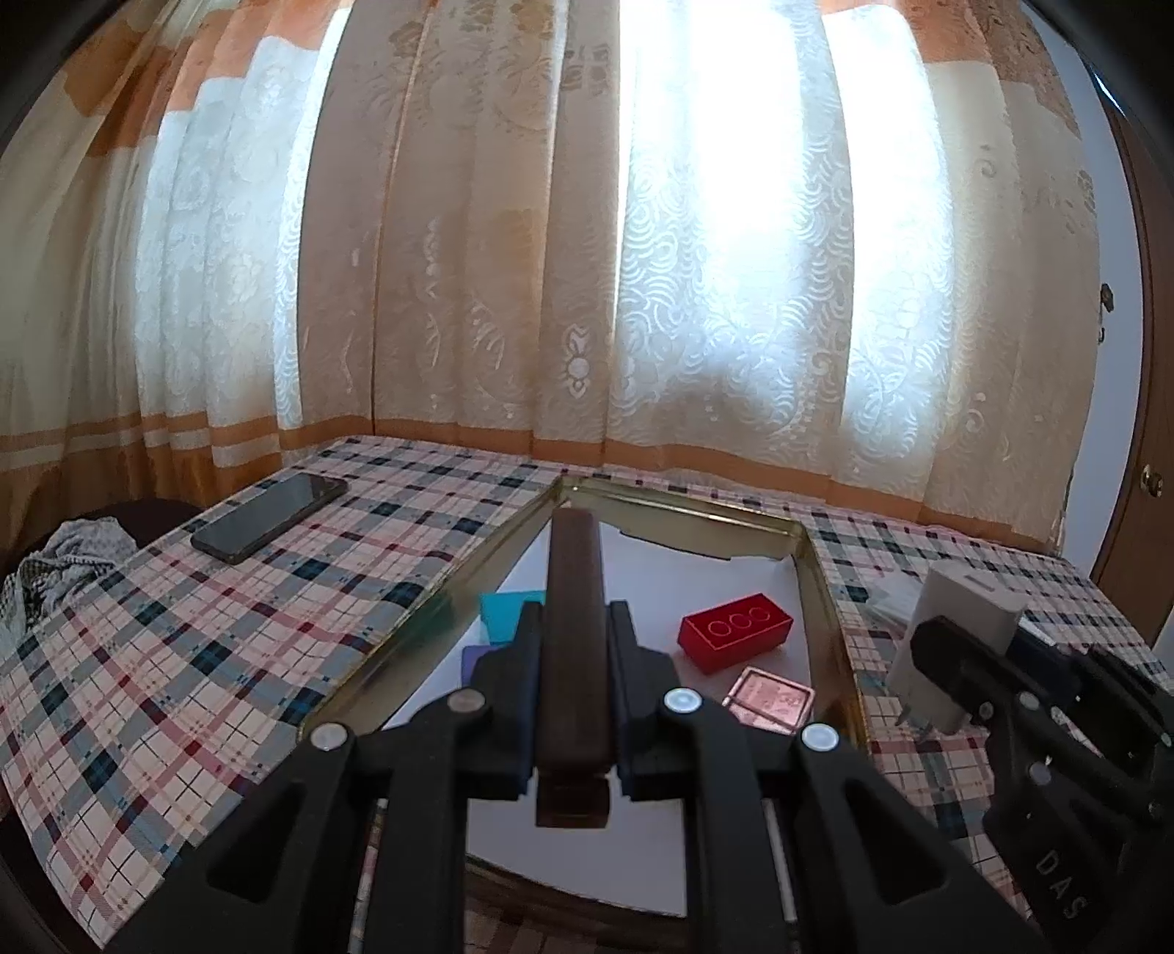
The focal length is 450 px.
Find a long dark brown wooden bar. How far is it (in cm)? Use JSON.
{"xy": [577, 602], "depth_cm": 11.3}
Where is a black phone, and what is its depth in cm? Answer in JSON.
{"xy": [268, 516], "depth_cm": 32.7}
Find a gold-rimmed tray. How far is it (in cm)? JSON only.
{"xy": [822, 588], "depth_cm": 23.8}
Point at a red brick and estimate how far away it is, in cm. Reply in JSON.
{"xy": [736, 630], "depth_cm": 23.2}
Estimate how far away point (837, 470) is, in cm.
47.4
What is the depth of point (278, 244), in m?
0.431
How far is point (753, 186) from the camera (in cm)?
36.1
